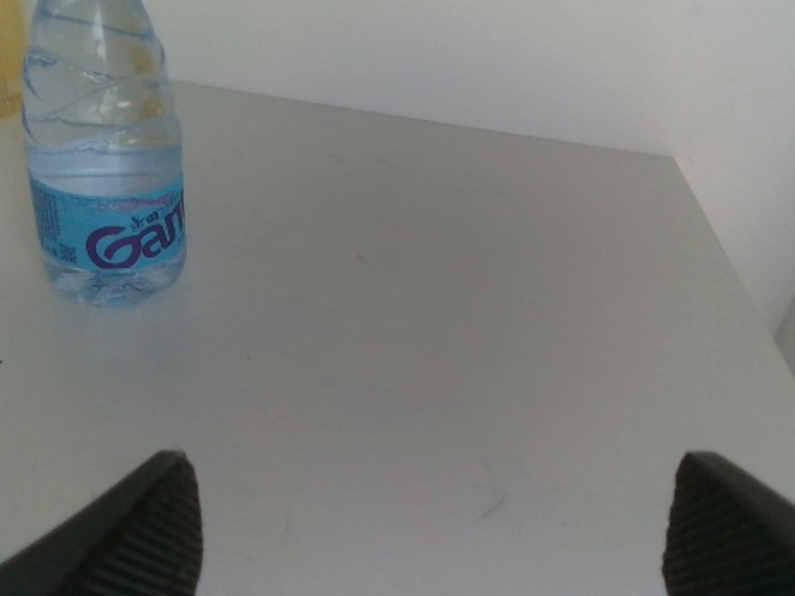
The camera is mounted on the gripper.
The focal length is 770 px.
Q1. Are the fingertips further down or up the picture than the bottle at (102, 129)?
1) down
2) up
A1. 1

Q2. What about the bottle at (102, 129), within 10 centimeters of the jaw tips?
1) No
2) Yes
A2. 1

